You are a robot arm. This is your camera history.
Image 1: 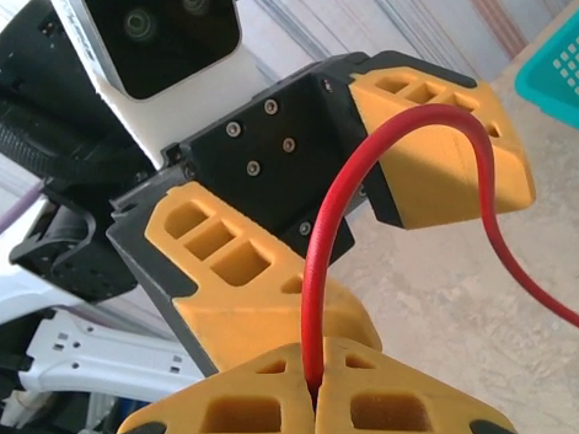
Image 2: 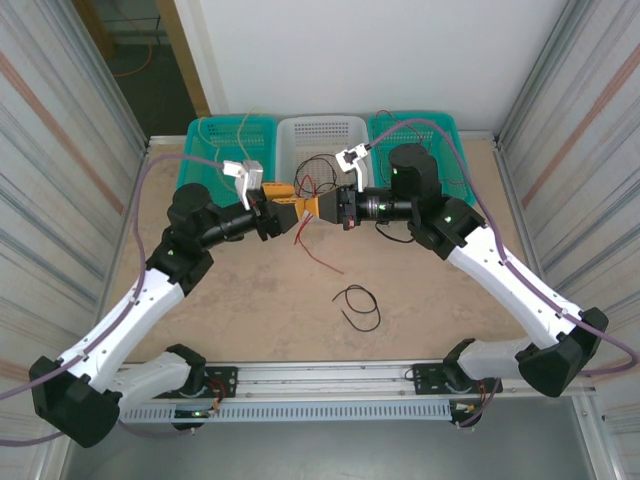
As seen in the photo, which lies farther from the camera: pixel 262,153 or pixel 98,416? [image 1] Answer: pixel 98,416
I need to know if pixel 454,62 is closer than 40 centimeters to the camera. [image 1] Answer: nope
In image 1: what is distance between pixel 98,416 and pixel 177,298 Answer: about 94 centimeters
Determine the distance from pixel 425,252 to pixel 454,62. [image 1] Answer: about 32 centimeters
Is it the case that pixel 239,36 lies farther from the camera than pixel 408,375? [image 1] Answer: yep
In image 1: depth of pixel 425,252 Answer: about 60 centimeters
